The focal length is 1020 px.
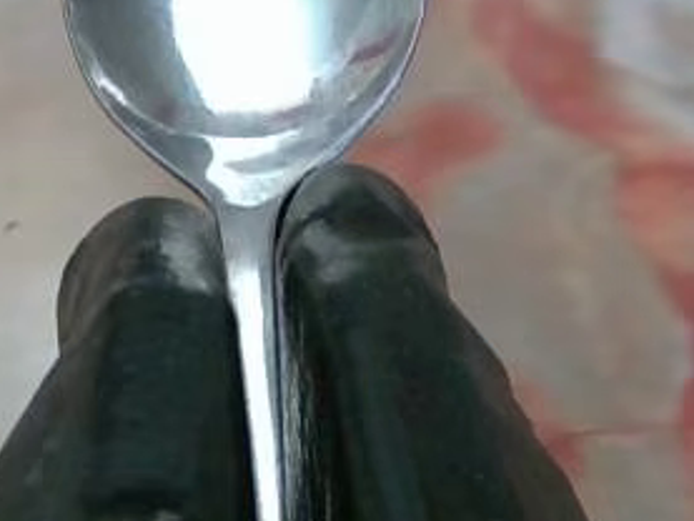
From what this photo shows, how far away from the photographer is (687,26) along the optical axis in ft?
0.855

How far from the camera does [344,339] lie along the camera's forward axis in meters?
0.073

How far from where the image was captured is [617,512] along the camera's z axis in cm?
16.9

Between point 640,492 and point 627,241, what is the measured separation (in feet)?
0.182

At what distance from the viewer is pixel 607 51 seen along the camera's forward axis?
249 millimetres

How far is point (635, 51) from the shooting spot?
25.1cm

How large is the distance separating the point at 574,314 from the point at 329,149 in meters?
0.094

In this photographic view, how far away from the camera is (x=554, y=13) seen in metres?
0.257

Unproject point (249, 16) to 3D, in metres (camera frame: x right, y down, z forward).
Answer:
(-0.011, -0.027, 0.113)

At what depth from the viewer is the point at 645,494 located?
0.172 metres

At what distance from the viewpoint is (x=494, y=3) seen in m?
0.256

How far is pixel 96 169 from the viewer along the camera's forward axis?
0.199 meters

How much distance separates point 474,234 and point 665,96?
0.067m

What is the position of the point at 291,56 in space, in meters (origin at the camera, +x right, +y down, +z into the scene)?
(-0.006, -0.022, 0.114)

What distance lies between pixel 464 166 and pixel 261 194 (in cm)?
11.2

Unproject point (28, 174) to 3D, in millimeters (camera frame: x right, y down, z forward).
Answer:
(-63, -17, 196)
